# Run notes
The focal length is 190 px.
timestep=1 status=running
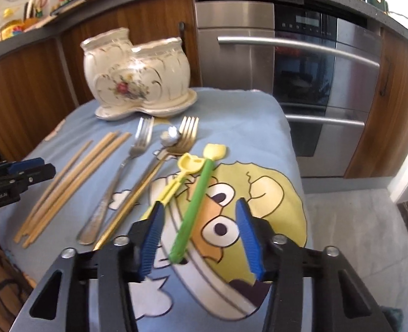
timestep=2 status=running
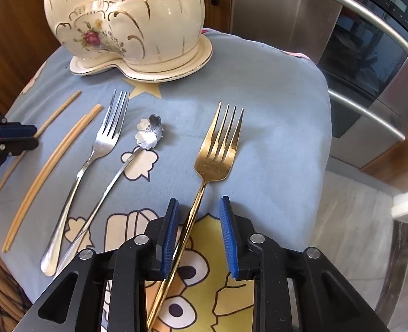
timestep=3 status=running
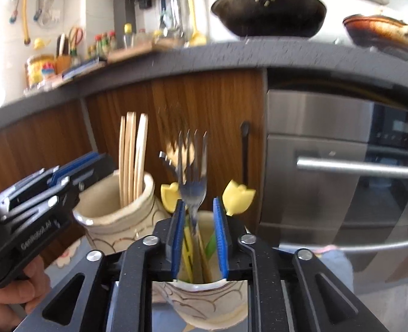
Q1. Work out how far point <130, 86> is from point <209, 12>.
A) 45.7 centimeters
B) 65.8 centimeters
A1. B) 65.8 centimeters

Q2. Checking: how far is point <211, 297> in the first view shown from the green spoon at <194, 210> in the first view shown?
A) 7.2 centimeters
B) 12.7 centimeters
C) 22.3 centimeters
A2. A) 7.2 centimeters

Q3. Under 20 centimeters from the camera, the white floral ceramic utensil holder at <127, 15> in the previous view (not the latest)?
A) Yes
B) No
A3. A) Yes

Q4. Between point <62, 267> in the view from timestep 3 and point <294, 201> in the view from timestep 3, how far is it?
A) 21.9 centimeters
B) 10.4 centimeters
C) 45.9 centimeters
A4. C) 45.9 centimeters

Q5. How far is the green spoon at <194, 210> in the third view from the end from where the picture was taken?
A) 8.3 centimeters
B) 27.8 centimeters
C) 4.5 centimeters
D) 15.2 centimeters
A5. D) 15.2 centimeters

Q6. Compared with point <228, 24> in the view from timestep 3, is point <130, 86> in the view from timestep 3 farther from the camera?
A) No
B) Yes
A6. A) No

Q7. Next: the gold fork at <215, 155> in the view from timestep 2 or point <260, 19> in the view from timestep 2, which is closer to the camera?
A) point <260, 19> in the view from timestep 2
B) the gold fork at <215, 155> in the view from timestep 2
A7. B) the gold fork at <215, 155> in the view from timestep 2

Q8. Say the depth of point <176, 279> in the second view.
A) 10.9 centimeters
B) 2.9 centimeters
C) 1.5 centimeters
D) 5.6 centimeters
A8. A) 10.9 centimeters

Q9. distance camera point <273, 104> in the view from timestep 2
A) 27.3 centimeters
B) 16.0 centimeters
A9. B) 16.0 centimeters

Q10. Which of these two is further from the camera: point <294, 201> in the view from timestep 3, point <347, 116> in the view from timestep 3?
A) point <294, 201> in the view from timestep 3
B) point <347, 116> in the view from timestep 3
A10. A) point <294, 201> in the view from timestep 3

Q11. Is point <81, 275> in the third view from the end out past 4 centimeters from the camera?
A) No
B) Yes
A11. B) Yes

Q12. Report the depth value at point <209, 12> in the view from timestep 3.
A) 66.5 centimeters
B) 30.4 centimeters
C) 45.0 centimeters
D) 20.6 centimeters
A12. A) 66.5 centimeters

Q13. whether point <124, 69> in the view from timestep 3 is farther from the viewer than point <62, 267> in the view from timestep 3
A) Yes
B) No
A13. A) Yes

